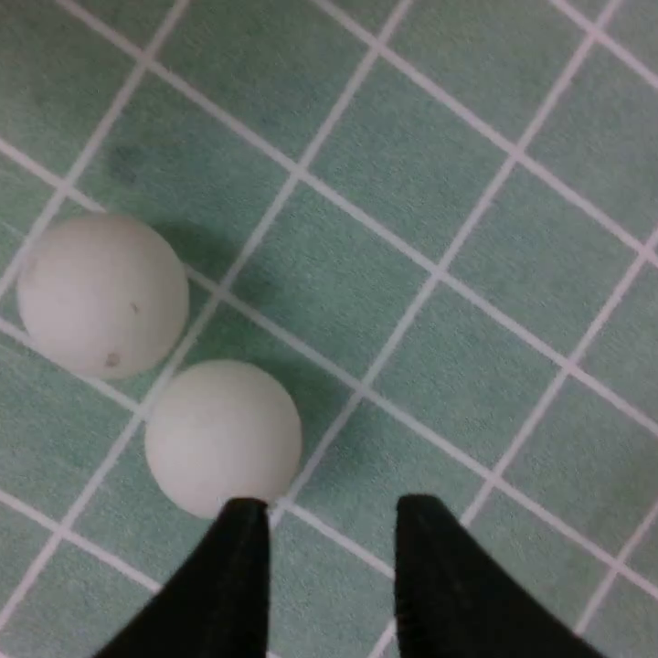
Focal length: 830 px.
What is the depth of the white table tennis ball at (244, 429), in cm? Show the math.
True size ≈ 3.9 cm
Edge pixels: (146, 456), (298, 415)
Size in the image = sqrt((298 - 146)^2 + (456 - 415)^2) = 157 px
Distance from the camera = focal length * true size / size in the image = 830 * 3.9 / 157 = 20.6 cm
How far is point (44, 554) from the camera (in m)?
0.230
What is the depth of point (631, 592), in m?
0.255
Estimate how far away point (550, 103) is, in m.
0.233
